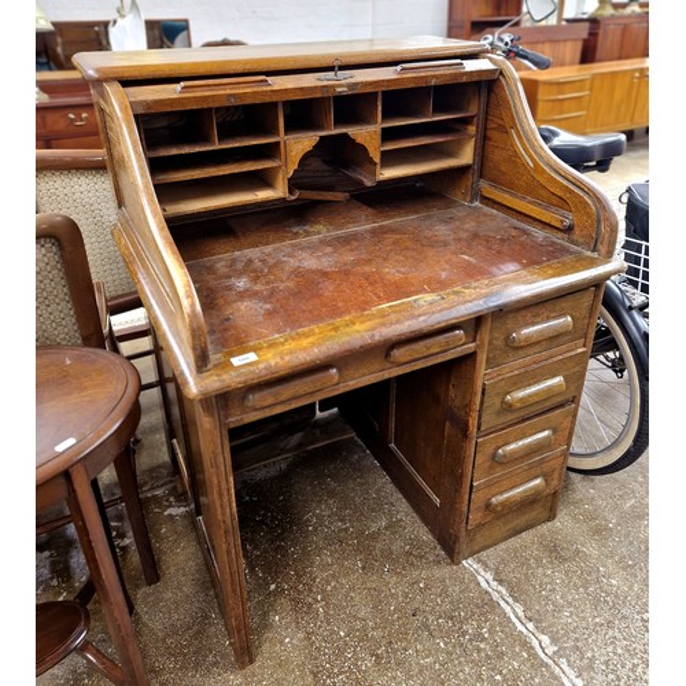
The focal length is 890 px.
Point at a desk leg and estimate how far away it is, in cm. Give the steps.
Location: (224, 528)
Edges: (207, 399), (240, 668)
Size in the image = √((240 - 207)² + (668 - 399)²) = 271 px
True size ≈ 62.3 cm
Depth = focal length × true size / size in the image = 890 × 62.3 / 271 = 204.6 cm
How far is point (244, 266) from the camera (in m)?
2.184
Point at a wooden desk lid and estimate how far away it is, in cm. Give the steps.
Location: (262, 56)
Edges: (77, 65), (485, 48)
Size in the image = √((485 - 77)² + (65 - 48)²) = 408 px
True size ≈ 98.3 cm
Depth = focal length × true size / size in the image = 890 × 98.3 / 408 = 214.4 cm
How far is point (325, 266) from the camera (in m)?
2.177
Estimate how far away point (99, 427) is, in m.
1.857
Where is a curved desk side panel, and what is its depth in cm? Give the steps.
Location: (151, 242)
Edges: (102, 85), (190, 393)
Size in the image = √((190 - 102)² + (393 - 85)²) = 320 px
True size ≈ 69.4 cm
Depth = focal length × true size / size in the image = 890 × 69.4 / 320 = 193.0 cm
